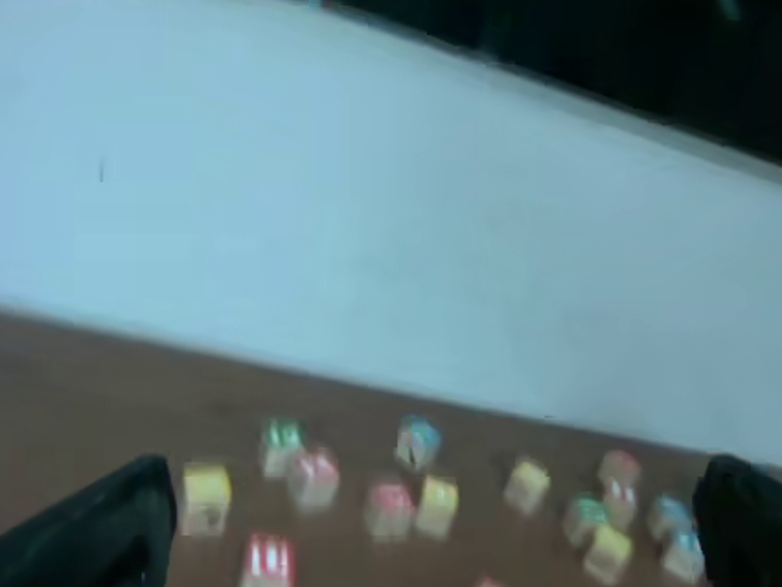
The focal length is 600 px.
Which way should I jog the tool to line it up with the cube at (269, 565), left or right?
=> left
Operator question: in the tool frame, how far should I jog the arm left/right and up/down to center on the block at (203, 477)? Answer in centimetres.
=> 16.7 centimetres left, then 25.2 centimetres down
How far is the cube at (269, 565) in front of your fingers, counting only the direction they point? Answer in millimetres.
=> about 192 millimetres
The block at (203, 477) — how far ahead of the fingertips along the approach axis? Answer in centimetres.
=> about 25.8 centimetres
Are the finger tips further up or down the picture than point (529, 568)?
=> up
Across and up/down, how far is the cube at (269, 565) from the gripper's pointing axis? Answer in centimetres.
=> 10.4 centimetres left, then 26.3 centimetres down
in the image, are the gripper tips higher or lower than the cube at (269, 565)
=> higher
